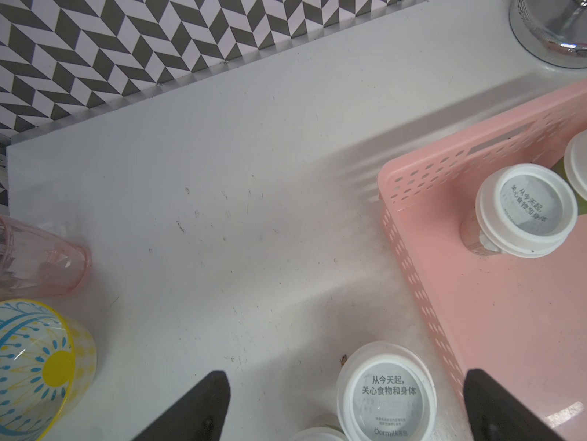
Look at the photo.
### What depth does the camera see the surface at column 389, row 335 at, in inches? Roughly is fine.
9 inches

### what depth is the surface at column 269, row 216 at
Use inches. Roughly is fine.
12 inches

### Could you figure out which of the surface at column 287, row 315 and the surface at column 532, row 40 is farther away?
the surface at column 532, row 40

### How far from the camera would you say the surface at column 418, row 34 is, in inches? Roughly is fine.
13 inches

